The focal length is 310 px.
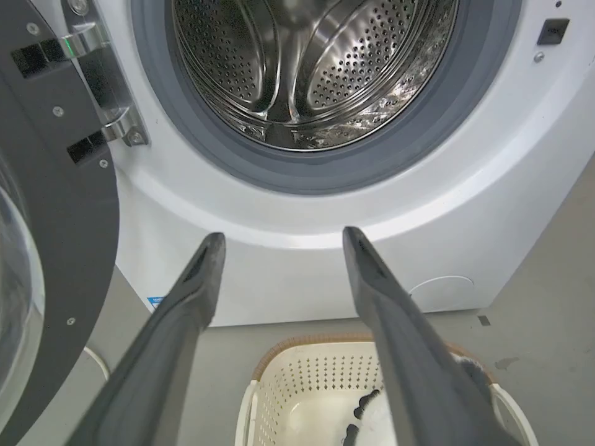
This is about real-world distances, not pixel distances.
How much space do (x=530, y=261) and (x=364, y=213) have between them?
0.500 metres

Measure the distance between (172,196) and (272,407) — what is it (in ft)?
1.066

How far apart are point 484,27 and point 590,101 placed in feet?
0.448

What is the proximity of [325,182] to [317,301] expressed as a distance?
232 mm

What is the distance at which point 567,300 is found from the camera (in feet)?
1.980

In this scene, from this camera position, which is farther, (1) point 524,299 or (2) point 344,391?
(1) point 524,299

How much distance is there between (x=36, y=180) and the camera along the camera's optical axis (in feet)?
0.712

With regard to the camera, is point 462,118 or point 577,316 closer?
point 462,118

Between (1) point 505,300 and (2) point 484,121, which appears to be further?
(1) point 505,300

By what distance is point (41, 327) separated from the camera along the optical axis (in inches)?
7.30

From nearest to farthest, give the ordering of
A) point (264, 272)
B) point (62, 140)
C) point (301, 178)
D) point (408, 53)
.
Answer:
point (62, 140) → point (301, 178) → point (264, 272) → point (408, 53)

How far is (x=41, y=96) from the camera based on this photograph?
20.6cm

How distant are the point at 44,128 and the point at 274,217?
0.258 meters

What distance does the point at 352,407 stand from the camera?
19.01 inches

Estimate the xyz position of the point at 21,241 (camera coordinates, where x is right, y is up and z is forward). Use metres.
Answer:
(-0.164, -0.011, 0.167)

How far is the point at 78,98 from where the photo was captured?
0.755 ft

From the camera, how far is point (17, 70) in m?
0.189

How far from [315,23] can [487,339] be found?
66.6 centimetres

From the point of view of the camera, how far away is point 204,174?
13.91 inches

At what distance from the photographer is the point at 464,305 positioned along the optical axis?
555 mm

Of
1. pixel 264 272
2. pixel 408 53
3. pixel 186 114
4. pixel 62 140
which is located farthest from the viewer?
pixel 408 53

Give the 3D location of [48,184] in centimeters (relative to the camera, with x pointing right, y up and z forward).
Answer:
(-19.9, 3.0, 22.6)

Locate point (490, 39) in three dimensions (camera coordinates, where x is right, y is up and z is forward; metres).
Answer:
(0.174, 0.166, 0.270)
